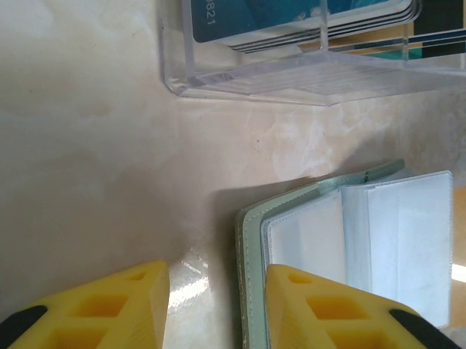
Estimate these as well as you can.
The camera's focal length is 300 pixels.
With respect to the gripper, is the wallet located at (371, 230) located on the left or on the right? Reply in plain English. Going by the photo, right.
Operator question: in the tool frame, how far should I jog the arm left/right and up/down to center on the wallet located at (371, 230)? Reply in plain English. Move 7.7 cm right and 2.3 cm down.
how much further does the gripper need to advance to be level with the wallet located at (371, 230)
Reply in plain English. 5.3 cm along the approach axis.
